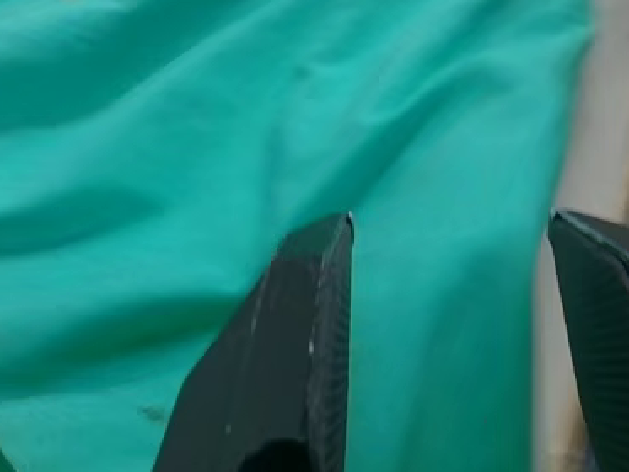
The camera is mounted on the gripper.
Need to know the nearer one: pixel x=253, y=4 or the shorts at x=179, y=80. shorts at x=179, y=80
ok so pixel x=373, y=27 and pixel x=560, y=270, which one is further away from the camera in this shot pixel x=373, y=27
Depth of pixel x=275, y=378 from the viewer in centimeters? Digits only. 6.5
Check if pixel x=371, y=155 is closer to camera than pixel x=447, y=29. Reply YES or NO. YES
How far from the camera would you say pixel x=351, y=159 is in centimeters? Digits only. 17.4
What is the direct line distance between pixel x=373, y=27 and the shorts at x=179, y=80 in centimeters? Digits only. 6.9
